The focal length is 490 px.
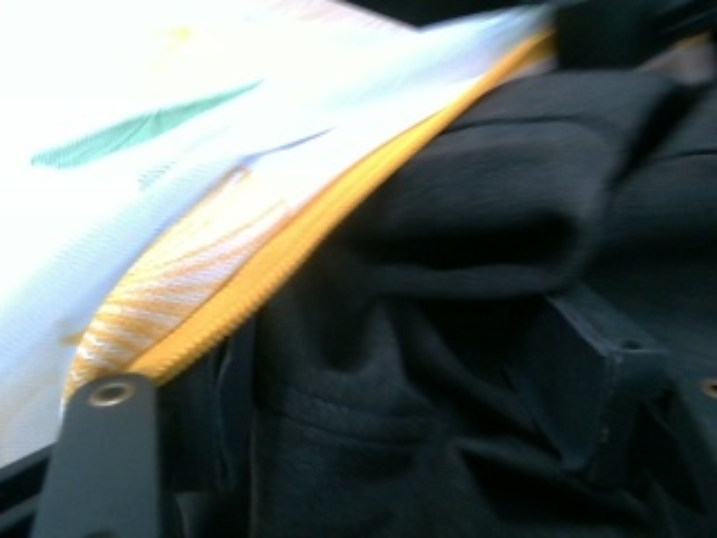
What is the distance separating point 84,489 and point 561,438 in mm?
79

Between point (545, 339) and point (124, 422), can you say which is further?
point (545, 339)

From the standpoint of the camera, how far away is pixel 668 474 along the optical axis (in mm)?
72

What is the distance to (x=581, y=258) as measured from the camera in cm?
9.2

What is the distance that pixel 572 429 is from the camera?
8.8cm

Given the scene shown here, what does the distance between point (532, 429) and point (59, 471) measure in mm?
80

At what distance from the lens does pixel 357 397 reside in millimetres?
94

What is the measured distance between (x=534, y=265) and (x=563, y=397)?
0.025 m

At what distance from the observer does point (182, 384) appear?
8.3cm

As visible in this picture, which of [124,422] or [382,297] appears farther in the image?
[382,297]

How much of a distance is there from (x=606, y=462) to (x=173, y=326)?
0.258 feet

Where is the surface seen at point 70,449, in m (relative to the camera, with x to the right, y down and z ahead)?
(-0.038, 0.024, 0.063)

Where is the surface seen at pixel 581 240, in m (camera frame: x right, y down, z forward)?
(0.041, -0.005, 0.091)

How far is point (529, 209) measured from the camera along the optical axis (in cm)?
9.2

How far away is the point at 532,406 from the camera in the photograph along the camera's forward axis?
9.7 centimetres

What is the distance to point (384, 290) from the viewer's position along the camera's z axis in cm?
11.1

